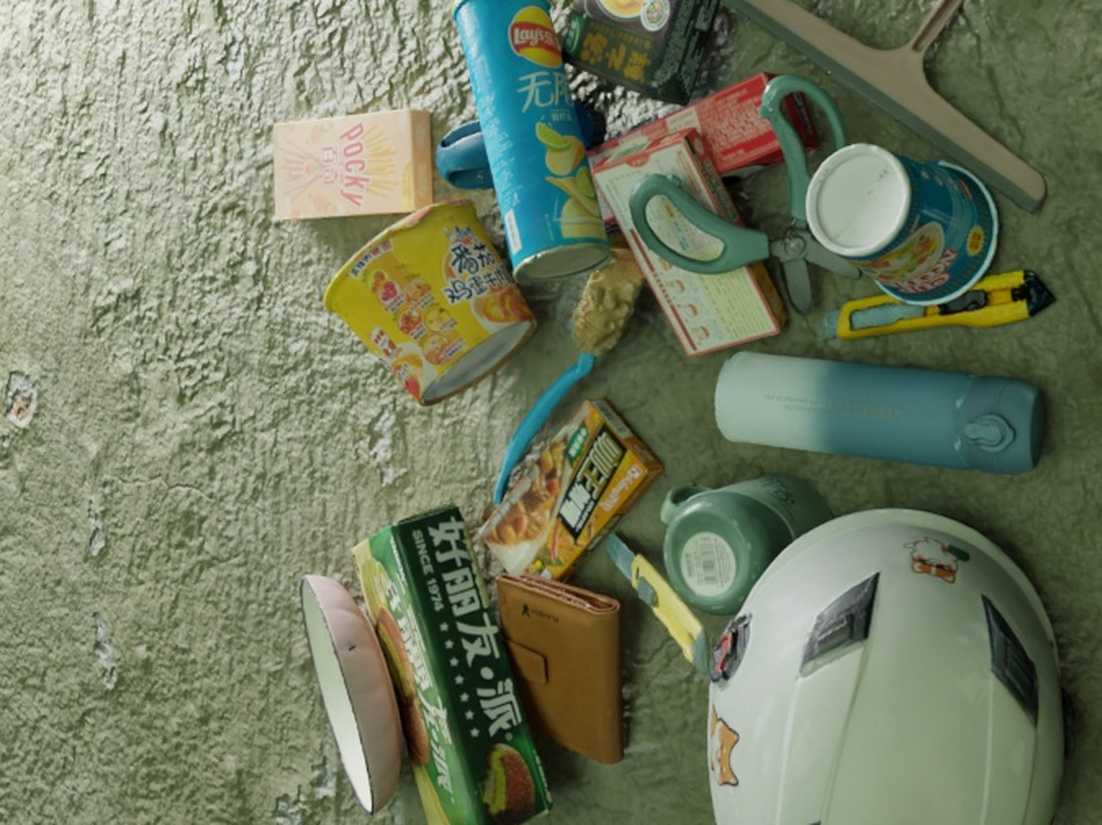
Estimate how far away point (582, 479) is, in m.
1.126
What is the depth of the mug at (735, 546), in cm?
102.1
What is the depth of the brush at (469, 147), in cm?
113.9
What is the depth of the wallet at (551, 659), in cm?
112.2
